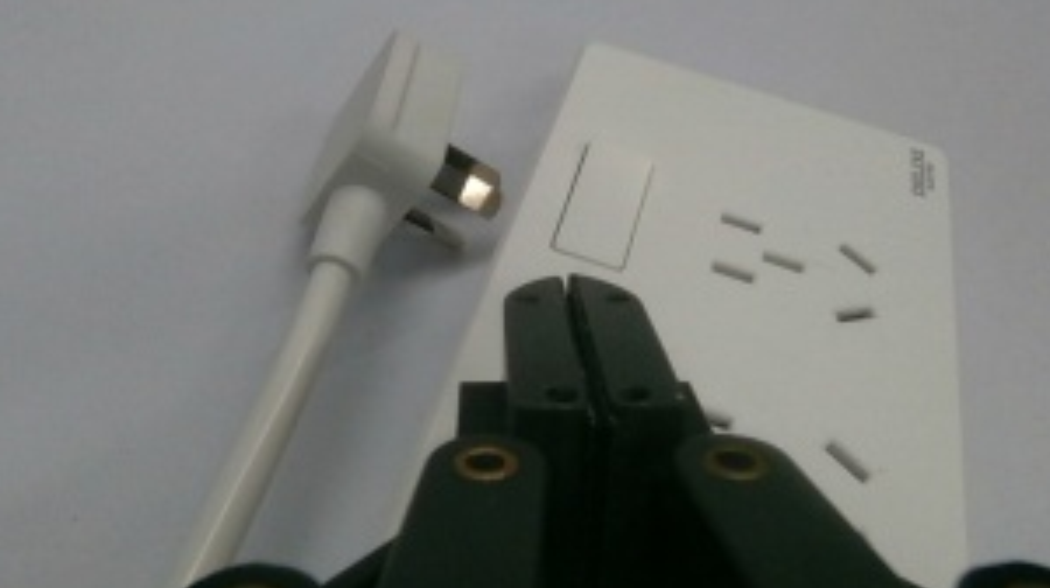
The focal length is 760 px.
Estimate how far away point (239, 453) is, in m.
0.113
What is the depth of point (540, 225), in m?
0.141
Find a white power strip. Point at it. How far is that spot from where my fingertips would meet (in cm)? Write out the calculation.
Where the fingertips would meet: at (551, 348), depth ≈ 11.4 cm
White power strip: at (719, 201), depth ≈ 15.0 cm
Ahead = object depth − fingertip depth = 15.0 − 11.4 = 3.6 cm
Right of the fingertips ≈ 3.6 cm
Down from the fingertips ≈ -2.7 cm
Straight-line distance = √(ahead² + right² + down²) = √(3.6² + 3.6² + (-2.7)²) = 5.8 cm
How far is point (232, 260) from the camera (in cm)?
15.9
